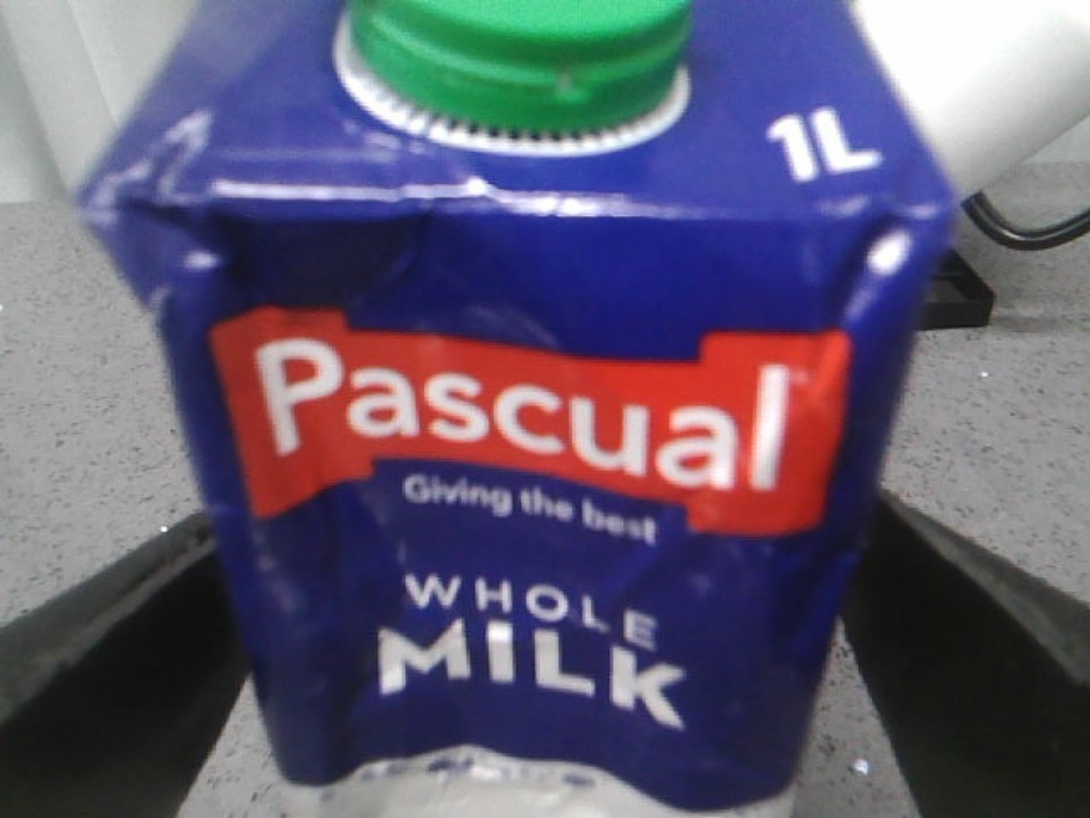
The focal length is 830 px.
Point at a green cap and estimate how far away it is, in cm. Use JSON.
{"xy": [498, 63], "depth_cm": 6.7}
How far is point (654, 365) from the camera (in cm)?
7.2
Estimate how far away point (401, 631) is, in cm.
9.5
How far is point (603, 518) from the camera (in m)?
0.082
